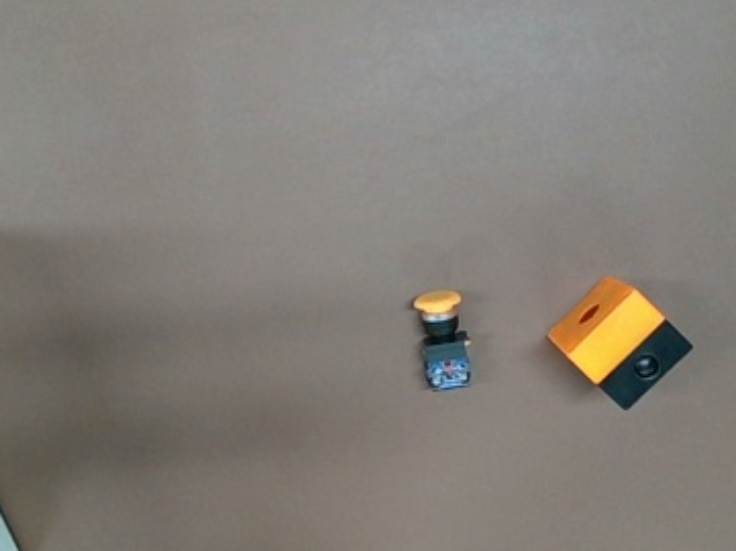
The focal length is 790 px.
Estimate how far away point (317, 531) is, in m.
0.706
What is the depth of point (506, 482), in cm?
69.0
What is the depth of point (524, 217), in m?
0.645
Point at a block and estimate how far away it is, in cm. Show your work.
Pixel: (616, 337)
Endpoints: (580, 301), (657, 378)
Size in the image = sqrt((657 - 580)^2 + (378 - 301)^2) = 109 px
True size: about 8.6 cm
Depth = focal length * true size / size in the image = 790 * 8.6 / 109 = 62.3 cm
